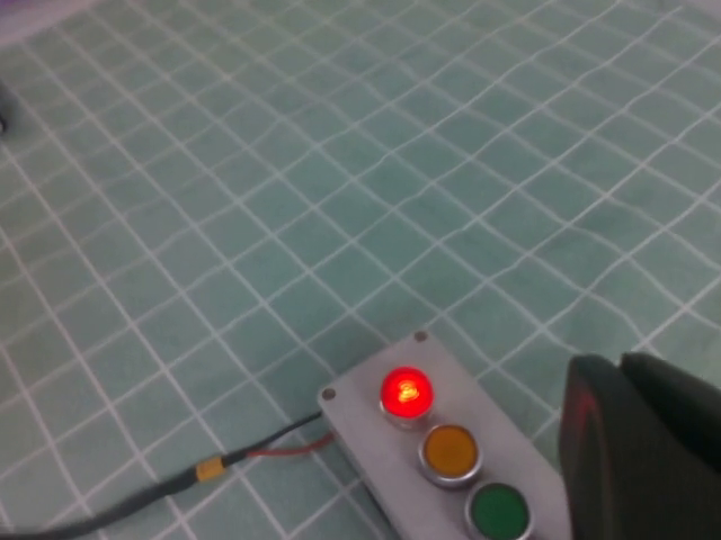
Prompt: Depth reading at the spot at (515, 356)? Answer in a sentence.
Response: In this image, the depth of the spot at (515, 356) is roughly 42.3 centimeters.

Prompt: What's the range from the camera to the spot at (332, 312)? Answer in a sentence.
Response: The camera sees the spot at (332, 312) at a depth of 46.4 centimeters.

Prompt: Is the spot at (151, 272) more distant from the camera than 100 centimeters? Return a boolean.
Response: False

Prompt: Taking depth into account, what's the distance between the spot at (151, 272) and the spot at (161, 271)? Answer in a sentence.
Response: The straight-line distance between the spot at (151, 272) and the spot at (161, 271) is 0.8 centimeters.

